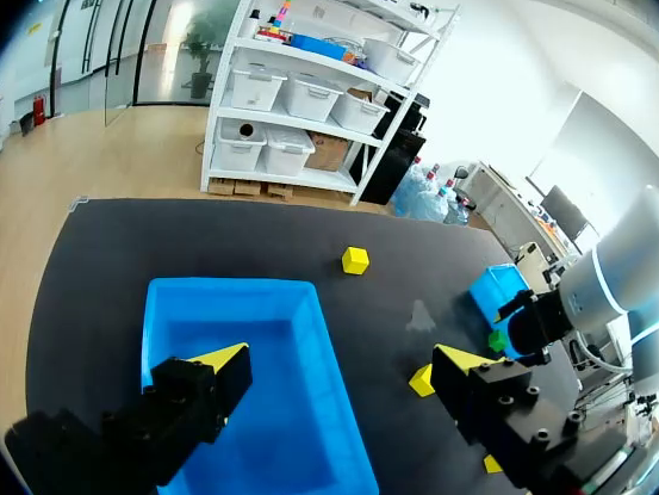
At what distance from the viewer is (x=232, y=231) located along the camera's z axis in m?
0.36

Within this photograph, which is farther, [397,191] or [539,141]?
[539,141]

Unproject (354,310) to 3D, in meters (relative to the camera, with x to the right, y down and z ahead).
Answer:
(0.035, 0.088, 0.343)

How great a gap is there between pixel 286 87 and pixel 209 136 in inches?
21.00

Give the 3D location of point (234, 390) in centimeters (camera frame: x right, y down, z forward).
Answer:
(-4.0, 5.8, 8.5)

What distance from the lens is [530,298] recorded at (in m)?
0.28

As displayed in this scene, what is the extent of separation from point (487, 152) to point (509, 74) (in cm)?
107.4

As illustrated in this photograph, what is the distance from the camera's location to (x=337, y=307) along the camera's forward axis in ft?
1.11

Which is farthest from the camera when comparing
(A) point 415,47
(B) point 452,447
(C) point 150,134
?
(C) point 150,134

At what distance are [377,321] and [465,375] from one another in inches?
11.05

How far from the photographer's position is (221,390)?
7.5cm

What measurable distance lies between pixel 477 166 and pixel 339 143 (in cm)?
203.8

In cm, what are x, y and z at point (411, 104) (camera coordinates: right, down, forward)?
(55.8, -100.3, 147.7)

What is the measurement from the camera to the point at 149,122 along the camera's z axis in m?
1.78

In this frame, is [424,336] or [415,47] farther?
[415,47]

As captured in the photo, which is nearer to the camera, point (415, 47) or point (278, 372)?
point (278, 372)

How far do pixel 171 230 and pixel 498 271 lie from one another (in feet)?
2.14

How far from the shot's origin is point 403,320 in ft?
1.20

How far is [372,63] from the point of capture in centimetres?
121.0

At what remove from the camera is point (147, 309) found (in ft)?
0.56

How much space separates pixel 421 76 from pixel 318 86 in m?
0.65

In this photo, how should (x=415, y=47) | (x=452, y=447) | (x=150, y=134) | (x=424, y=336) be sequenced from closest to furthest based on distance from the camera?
(x=452, y=447), (x=424, y=336), (x=415, y=47), (x=150, y=134)

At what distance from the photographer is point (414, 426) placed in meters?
0.24
